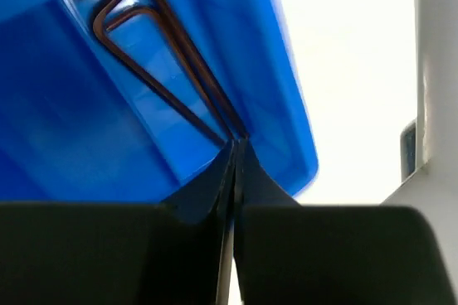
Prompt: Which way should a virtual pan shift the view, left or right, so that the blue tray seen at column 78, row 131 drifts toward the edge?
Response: Right

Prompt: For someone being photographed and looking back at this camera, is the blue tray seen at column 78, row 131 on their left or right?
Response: Right

